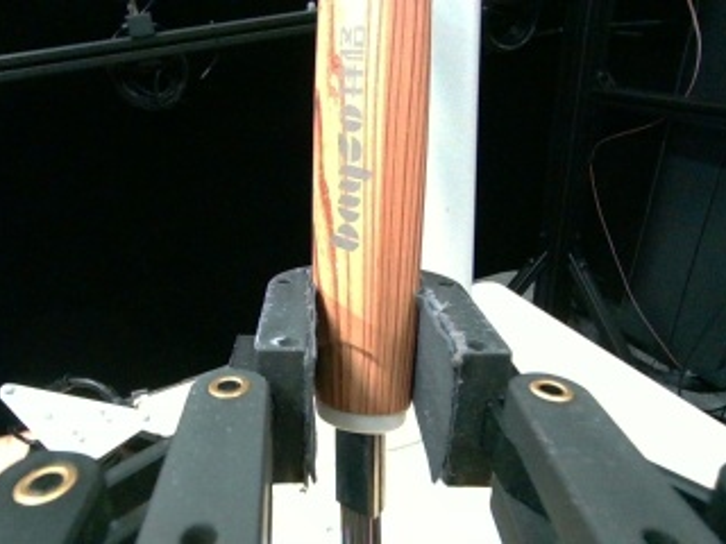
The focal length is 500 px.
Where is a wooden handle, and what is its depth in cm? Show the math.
Pixel: (366, 214)
Edge pixels: (314, 214), (423, 218)
Size in pixels = sqrt((423 - 314)^2 + (218 - 214)^2) = 109 px
True size ≈ 2.0 cm
Depth = focal length * true size / size in pixels = 500 * 2.0 / 109 = 9.2 cm
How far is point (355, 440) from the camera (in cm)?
9.3
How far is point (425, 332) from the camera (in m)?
0.09
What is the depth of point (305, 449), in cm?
7.6
